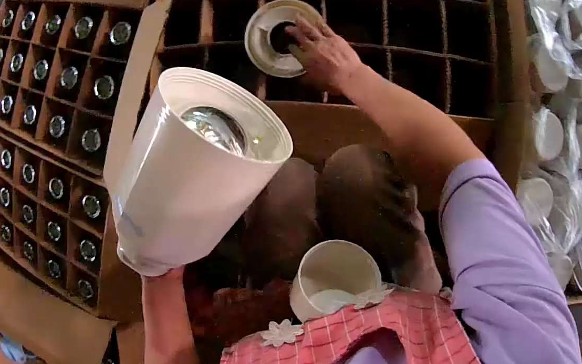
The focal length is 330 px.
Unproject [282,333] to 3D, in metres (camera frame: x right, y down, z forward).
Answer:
(-0.005, 0.147, 0.292)

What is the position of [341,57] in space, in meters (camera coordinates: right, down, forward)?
(0.075, -0.174, 0.434)

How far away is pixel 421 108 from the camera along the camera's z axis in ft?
1.21

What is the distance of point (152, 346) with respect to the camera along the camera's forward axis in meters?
0.36

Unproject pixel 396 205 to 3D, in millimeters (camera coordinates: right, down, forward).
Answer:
(134, 30, 398)

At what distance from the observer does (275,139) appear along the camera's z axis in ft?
1.08

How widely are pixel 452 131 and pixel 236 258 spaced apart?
329mm

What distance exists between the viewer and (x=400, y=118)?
0.39 meters

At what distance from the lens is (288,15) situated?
1.628ft

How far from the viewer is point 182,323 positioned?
38.3 cm

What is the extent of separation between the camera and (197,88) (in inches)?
11.83

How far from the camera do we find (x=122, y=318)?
66.0cm

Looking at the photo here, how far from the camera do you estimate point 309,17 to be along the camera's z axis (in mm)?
482
